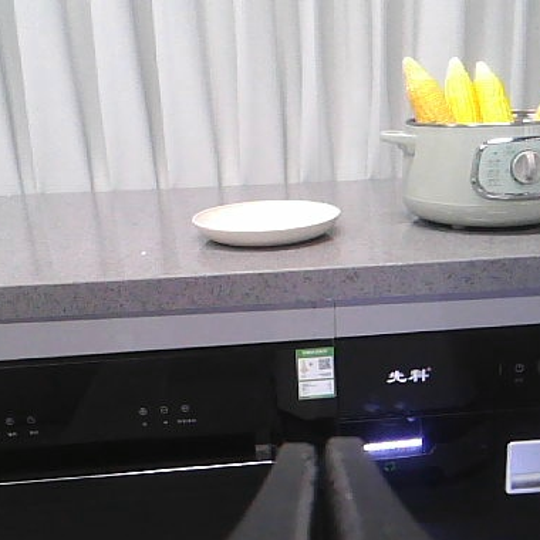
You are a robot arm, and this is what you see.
> Would you mind estimating how wide the corn seen at column 424, row 91 is? Answer in centimetres. Don't use digits.
four centimetres
> How far does the corn seen at column 424, row 91 extend at its longest? Answer in centimetres. Don't use digits.
eight centimetres
> Report the depth value at the corn seen at column 424, row 91. Answer in centimetres. Don't use digits.
ninety-two centimetres
